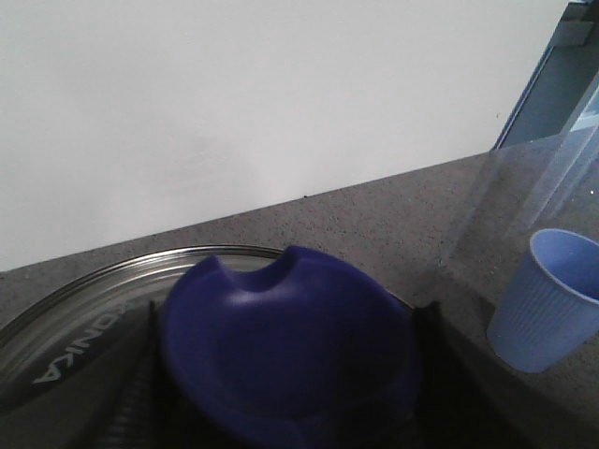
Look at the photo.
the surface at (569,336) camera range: 349 mm
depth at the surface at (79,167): 336 mm
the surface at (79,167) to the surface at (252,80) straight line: 148 mm
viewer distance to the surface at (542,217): 594 mm
